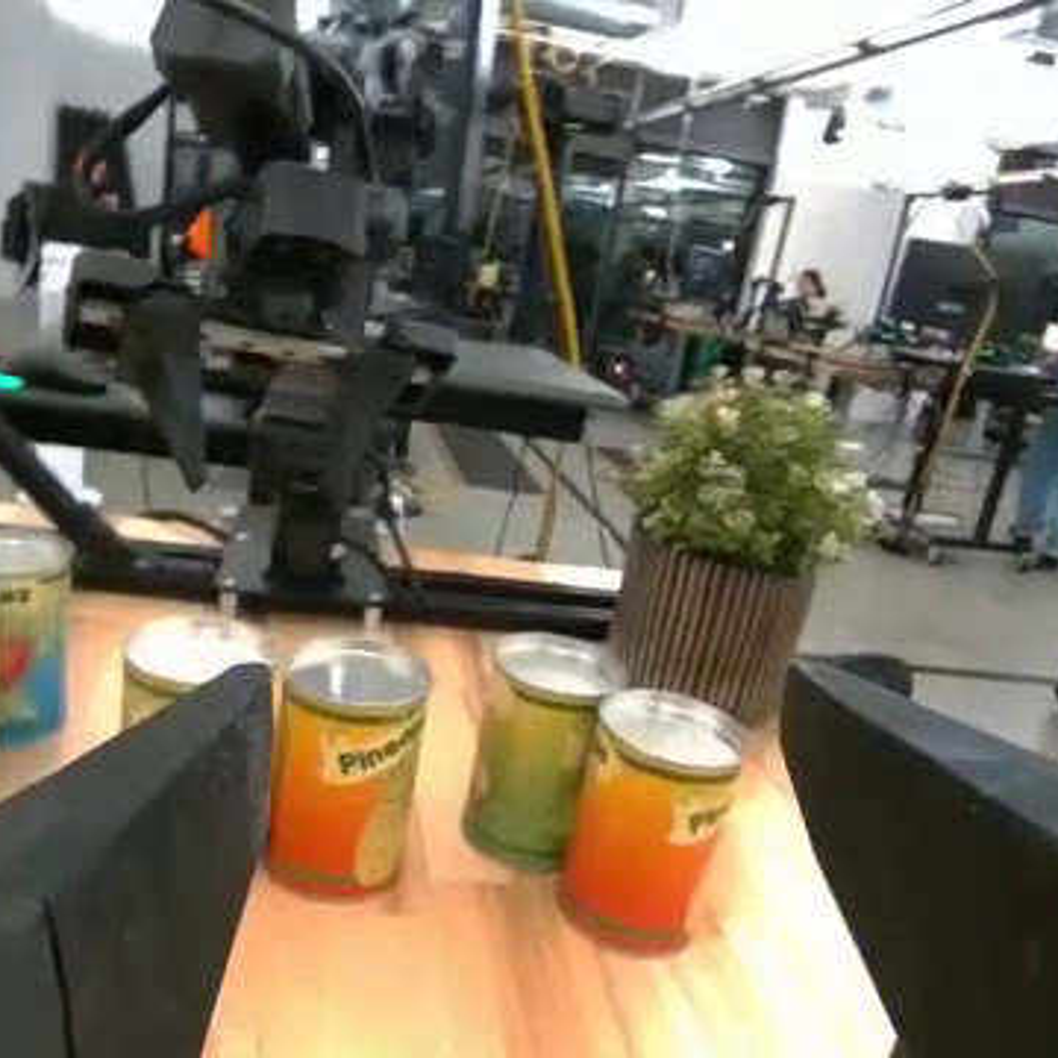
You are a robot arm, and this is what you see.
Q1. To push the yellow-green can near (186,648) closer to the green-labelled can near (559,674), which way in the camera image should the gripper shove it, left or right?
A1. Right

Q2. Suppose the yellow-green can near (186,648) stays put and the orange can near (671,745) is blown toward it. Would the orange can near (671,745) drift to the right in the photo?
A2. No

